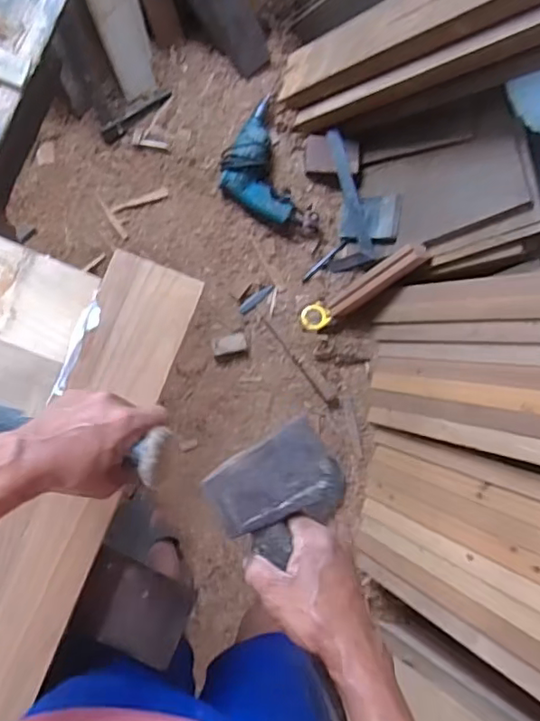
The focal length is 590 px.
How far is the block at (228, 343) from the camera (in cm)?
133.4
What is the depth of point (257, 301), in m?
1.343
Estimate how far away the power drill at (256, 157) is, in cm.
128.1
